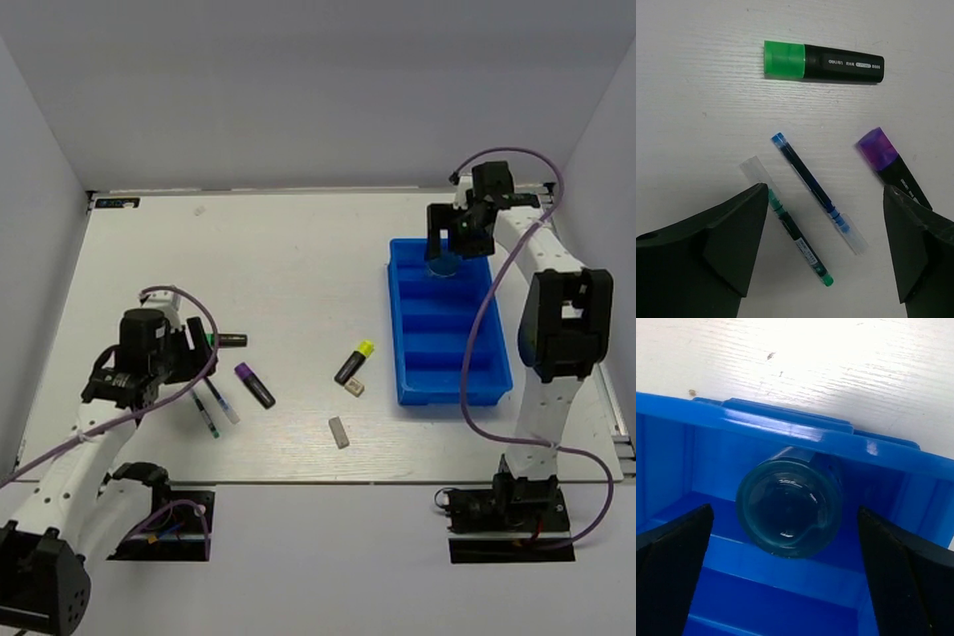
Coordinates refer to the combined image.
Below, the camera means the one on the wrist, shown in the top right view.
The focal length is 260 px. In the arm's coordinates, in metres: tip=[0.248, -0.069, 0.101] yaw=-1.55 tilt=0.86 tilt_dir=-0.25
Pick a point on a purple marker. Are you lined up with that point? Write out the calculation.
Purple marker: at (892, 165)
Going straight down, the gripper lands at: (800, 173)
Offset right in the picture: about 0.084 m
Offset up in the picture: about 0.006 m
Picture right, in the arm's axes = (cos(yaw), sin(yaw)) = (cos(-1.55), sin(-1.55)) = (0.021, -1.000)
Picture up, in the arm's axes = (-sin(yaw), cos(yaw)) = (1.000, 0.021)
Move = offset right * picture right + offset up * picture up = 0.084 * (0.021, -1.000) + 0.006 * (1.000, 0.021) = (0.008, -0.084) m
New position = tip + move = (0.248, -0.069) + (0.008, -0.084) = (0.256, -0.153) m
Distance to move = sqrt(0.008^2 + (-0.084)^2) = 0.084 m
Lined up (within 0.02 m)? 0.084 >= 0.02, so no
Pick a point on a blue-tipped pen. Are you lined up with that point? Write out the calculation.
Blue-tipped pen: at (815, 192)
Going straight down, the gripper lands at: (800, 173)
Offset right in the picture: about 0.014 m
Offset up in the picture: about -0.017 m
Picture right, in the arm's axes = (cos(yaw), sin(yaw)) = (cos(-1.55), sin(-1.55)) = (0.021, -1.000)
Picture up, in the arm's axes = (-sin(yaw), cos(yaw)) = (1.000, 0.021)
Move = offset right * picture right + offset up * picture up = 0.014 * (0.021, -1.000) + (-0.017) * (1.000, 0.021) = (-0.017, -0.014) m
New position = tip + move = (0.248, -0.069) + (-0.017, -0.014) = (0.231, -0.083) m
Distance to move = sqrt((-0.017)^2 + (-0.014)^2) = 0.022 m
Lined up (within 0.02 m)? 0.022 >= 0.02, so no
